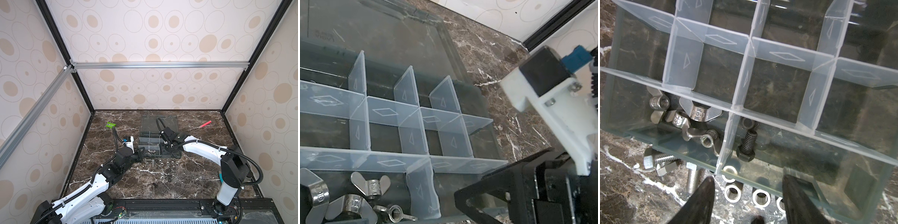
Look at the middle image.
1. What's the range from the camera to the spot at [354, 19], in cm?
approximately 37.7 cm
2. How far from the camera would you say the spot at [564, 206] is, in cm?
approximately 16.5 cm
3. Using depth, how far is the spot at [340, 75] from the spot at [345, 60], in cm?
approximately 2.6 cm
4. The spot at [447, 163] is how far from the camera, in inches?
approximately 12.0 in
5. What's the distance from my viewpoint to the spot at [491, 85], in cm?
approximately 56.7 cm
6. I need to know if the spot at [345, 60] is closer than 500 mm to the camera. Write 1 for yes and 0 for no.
1
